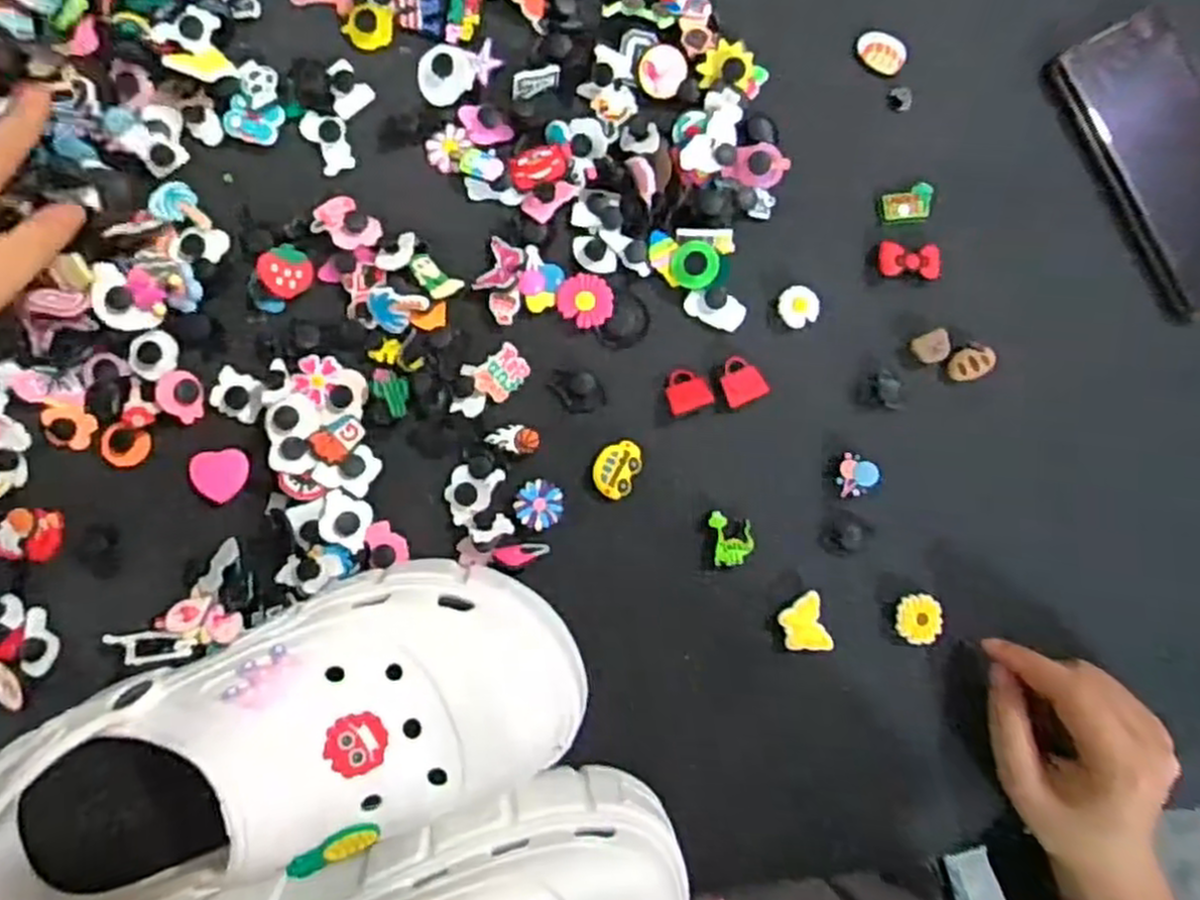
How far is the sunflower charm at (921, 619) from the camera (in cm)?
40.3
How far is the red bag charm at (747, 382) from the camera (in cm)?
40.2
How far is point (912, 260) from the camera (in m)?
0.407
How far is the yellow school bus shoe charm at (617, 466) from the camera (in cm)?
39.8
